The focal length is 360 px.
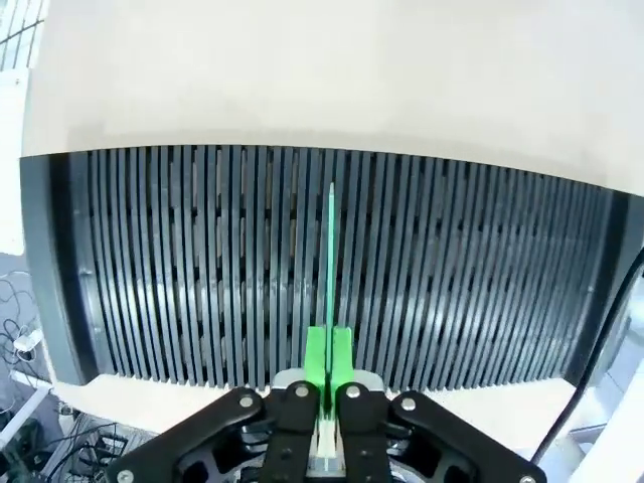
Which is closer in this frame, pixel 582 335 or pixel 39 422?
pixel 582 335

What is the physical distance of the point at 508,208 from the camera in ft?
0.743

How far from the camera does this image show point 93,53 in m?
0.199

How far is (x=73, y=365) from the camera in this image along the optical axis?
0.720 ft

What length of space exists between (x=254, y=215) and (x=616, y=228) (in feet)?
0.933

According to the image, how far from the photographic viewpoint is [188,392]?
0.274m

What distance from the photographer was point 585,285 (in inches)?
9.80

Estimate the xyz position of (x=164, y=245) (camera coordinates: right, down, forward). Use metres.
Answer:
(-0.104, -0.004, 0.222)

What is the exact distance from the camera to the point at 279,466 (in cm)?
7.4

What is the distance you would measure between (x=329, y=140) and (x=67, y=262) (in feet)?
0.664

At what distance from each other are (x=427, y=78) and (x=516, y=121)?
0.254 feet

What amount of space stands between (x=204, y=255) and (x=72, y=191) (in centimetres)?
10.7

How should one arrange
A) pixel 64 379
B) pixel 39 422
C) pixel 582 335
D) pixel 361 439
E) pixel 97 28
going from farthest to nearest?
pixel 39 422 → pixel 582 335 → pixel 64 379 → pixel 97 28 → pixel 361 439

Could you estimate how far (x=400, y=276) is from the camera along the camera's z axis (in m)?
0.238

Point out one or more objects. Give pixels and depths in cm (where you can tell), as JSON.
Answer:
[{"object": "rack", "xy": [200, 261], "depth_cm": 22.6}, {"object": "BCB", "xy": [330, 253]}]

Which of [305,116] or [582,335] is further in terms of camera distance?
[582,335]

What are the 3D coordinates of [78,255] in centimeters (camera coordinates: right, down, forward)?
(-17.4, 0.3, 21.7)

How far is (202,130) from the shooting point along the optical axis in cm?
22.3
